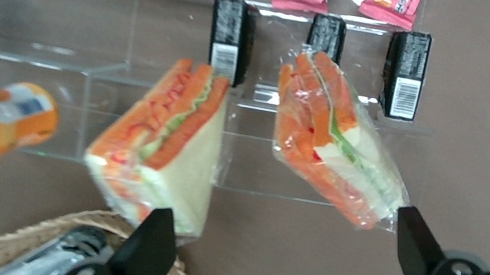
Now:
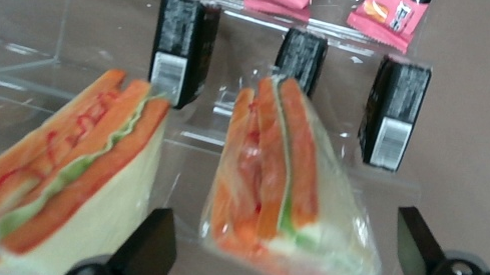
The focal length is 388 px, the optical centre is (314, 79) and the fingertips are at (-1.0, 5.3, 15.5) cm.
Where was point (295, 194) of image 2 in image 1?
[338, 114]
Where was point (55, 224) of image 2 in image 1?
[172, 154]
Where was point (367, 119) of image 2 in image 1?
[384, 82]
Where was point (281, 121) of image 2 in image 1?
[319, 77]
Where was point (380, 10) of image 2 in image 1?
out of view
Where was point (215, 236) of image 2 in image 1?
[284, 150]
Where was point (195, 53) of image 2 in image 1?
[243, 42]
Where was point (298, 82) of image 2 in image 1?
[326, 54]
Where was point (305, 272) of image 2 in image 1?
[348, 189]
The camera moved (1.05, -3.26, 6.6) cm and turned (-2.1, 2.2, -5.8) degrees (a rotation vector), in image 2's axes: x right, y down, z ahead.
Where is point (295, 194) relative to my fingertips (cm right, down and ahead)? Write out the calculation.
Match in image 1: (338, 114)
Lens distortion: small
Corrected for the turn = (338, 114) rotated by (2.1, -2.2, 5.8) degrees = (320, 101)
Parallax in y = 101 - 194 = -93 px
Pixels from centre = 101 - 79 = 22 px
Depth = (focal length * move down - pixels from centre * move ahead) / parallax = (388 * (-3.26) - 22 * 6.6) / (-93) = (-1264.88 - 145.2) / (-93) = -1410.08 / (-93) = 15.2 cm
Right of the camera = (x - centre x) * depth / focal length = (295 - 314) * 15.2 / 388 = -0.7 cm
Down from the camera = (y - centre y) * depth / focal length = (194 - 79) * 15.2 / 388 = 4.5 cm
From the fingertips = (right, down, depth) - fingertips = (-0.7, 4.5, 15.2) - (-1.0, 5.3, 15.5) = (0.3, -0.8, -0.3) cm
Would the fingertips close on that exact spot? yes
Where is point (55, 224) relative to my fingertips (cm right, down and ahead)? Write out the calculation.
Match in image 1: (172, 154)
Lens distortion: small
Corrected for the turn = (172, 154) rotated by (2.1, -2.2, 5.8) degrees = (150, 125)
Parallax in y = 125 - 224 = -99 px
Pixels from centre = 125 - 79 = 46 px
Depth = (focal length * move down - pixels from centre * move ahead) / parallax = (388 * (-3.26) - 46 * 6.6) / (-99) = (-1264.88 - 303.6) / (-99) = -1568.48 / (-99) = 15.8 cm
Right of the camera ~ -10.7 cm
Down from the camera ~ 6.0 cm
From the fingertips = (right, down, depth) - fingertips = (-10.7, 6.0, 15.8) - (-1.0, 5.3, 15.5) = (-9.7, 0.7, 0.3) cm
Would the fingertips close on that exact spot? no
